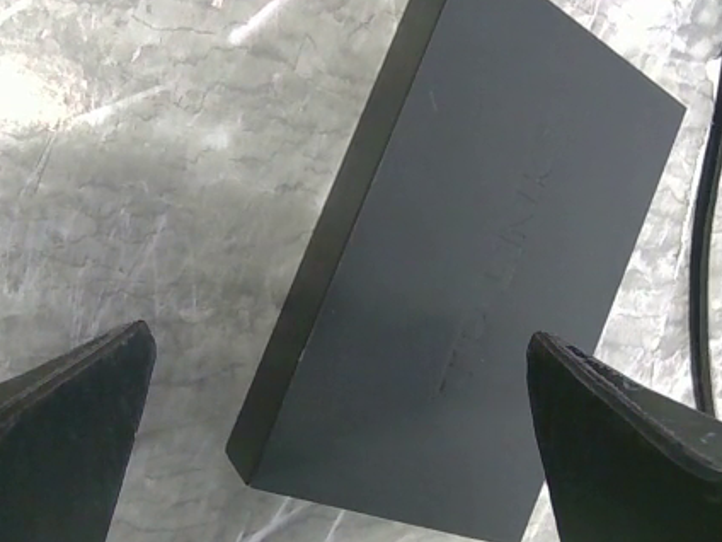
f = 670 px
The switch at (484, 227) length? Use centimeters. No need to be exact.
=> approx. 16 centimeters
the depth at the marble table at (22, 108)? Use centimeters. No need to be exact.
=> approx. 16 centimeters
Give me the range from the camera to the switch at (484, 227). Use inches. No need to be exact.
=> approx. 8 inches
